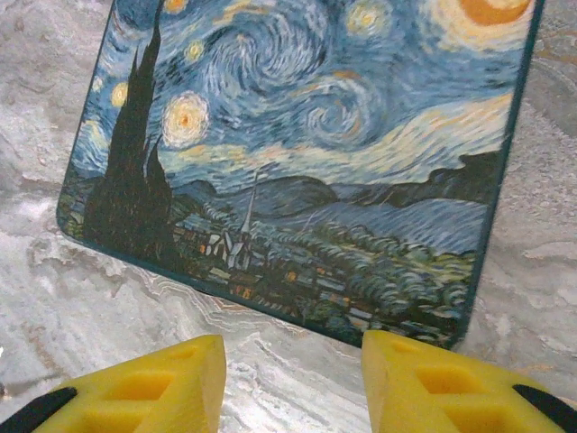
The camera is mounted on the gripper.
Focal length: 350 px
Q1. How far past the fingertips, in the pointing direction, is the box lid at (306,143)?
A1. Around 48 mm forward.

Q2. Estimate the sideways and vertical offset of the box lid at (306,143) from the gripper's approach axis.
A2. It's 5 mm right and 43 mm up in the gripper's frame.

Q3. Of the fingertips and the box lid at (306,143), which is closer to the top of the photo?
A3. The box lid at (306,143) is closer to the top edge than the fingertips.

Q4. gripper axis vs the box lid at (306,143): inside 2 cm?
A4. Nope.

